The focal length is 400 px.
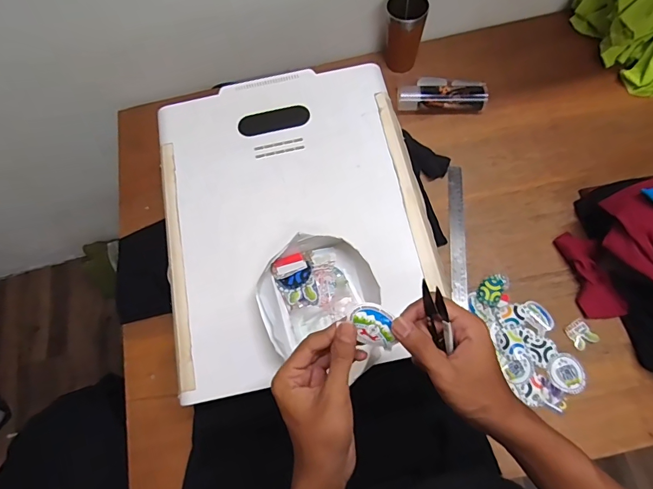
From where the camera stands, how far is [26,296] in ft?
5.57

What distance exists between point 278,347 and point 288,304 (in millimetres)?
74

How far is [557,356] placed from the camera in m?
0.69

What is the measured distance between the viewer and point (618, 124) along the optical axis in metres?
0.84

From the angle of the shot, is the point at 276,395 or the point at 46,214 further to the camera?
the point at 46,214

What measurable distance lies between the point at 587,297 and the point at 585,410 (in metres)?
0.19

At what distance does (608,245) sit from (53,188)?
205.3 centimetres

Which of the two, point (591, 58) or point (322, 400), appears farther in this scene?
point (591, 58)

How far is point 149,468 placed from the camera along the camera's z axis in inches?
26.35

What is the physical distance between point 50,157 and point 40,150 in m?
0.05

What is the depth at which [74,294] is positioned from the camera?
1684mm

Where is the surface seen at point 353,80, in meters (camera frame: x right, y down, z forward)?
(0.047, -0.284, 0.700)

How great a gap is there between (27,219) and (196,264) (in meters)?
1.59

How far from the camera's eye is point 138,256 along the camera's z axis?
809mm

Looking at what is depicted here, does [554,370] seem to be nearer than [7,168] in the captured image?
Yes

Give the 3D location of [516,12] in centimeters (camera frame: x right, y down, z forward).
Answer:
(44.1, -54.1, 93.8)

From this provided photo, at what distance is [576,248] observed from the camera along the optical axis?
730 millimetres

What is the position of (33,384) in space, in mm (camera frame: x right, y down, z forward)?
(-1104, 528, 1523)

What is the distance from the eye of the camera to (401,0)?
0.81 meters

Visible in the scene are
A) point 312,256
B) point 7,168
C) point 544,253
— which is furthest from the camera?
point 7,168

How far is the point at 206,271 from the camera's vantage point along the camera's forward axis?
2.004ft

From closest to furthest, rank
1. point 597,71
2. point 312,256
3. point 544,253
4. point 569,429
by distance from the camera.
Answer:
point 312,256 < point 569,429 < point 544,253 < point 597,71

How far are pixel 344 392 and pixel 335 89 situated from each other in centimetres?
52.8
